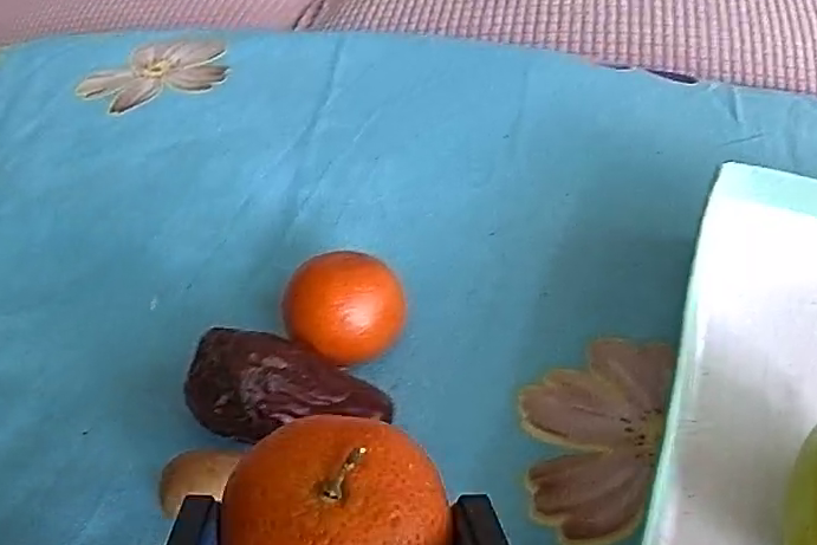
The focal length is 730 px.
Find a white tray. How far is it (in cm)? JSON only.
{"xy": [712, 345], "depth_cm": 19.1}
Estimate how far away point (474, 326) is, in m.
0.216
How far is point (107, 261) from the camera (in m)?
0.264
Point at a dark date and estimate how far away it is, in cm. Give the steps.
Location: (268, 398)
Opposite edges: (185, 381), (391, 400)
Size in the image = √((391 - 185)² + (400 - 381)²) = 207 px
Real size ≈ 5.4 cm
Depth = focal length · real size / size in the image = 730 · 5.4 / 207 = 19.0 cm
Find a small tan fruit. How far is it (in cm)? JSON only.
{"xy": [198, 475], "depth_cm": 16.9}
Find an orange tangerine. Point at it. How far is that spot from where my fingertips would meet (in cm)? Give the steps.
Where the fingertips would meet: at (335, 529), depth ≈ 12.9 cm
Orange tangerine: at (339, 529), depth ≈ 10.2 cm
Forward = object depth - fingertip depth = 10.2 - 12.9 = -2.7 cm
Right of the fingertips ≈ 0.0 cm
Down from the fingertips ≈ -0.8 cm
Distance = √(forward² + right² + down²) = √((-2.7)² + 0.0² + (-0.8)²) = 2.8 cm
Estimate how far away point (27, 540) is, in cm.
18.3
